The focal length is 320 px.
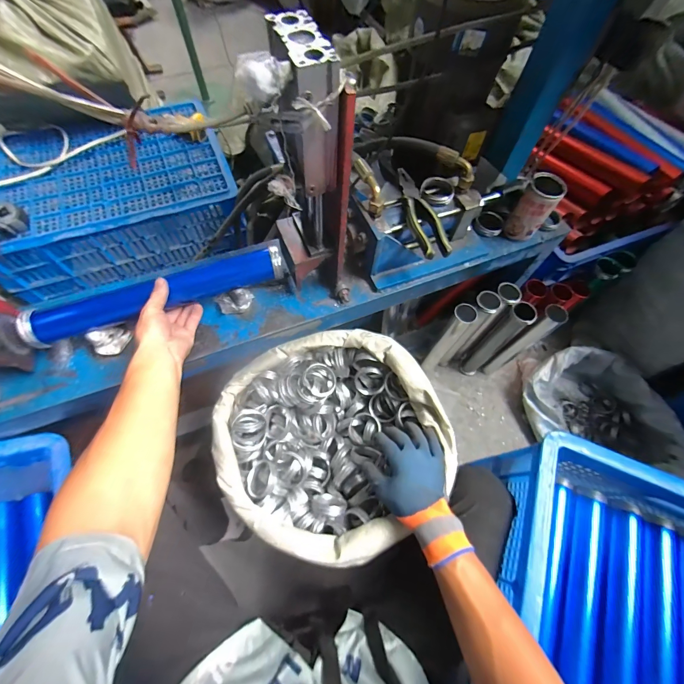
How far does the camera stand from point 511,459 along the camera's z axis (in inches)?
24.26

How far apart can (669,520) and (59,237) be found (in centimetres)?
134.8

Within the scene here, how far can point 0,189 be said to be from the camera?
0.781m

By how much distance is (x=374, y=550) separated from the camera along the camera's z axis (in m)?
0.443

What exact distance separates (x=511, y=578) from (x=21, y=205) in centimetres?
124.3

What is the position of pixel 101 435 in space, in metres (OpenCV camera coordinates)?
(-0.248, 0.097, 0.328)

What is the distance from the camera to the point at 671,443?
31.16 inches

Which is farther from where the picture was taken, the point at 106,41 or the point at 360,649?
the point at 106,41

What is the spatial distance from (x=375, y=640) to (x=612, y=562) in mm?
418

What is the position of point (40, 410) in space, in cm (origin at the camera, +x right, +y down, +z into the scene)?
(-44.9, 10.2, 47.5)

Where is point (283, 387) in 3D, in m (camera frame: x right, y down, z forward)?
(-0.099, 0.078, 0.541)

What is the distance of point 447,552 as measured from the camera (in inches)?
15.17

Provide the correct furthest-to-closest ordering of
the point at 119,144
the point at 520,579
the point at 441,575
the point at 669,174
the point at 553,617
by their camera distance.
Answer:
the point at 119,144
the point at 669,174
the point at 553,617
the point at 520,579
the point at 441,575

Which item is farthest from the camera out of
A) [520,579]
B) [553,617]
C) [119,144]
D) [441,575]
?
[119,144]

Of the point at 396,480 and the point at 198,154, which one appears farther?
the point at 198,154

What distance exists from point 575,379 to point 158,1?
277.0 centimetres

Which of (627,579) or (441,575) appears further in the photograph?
(627,579)

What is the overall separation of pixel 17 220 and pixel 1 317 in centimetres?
44.3

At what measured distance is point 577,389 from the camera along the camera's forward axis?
973mm

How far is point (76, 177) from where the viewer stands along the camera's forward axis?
2.690 feet

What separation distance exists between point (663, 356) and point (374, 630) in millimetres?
991

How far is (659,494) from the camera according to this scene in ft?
1.736

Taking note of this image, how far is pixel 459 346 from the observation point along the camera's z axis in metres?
0.948
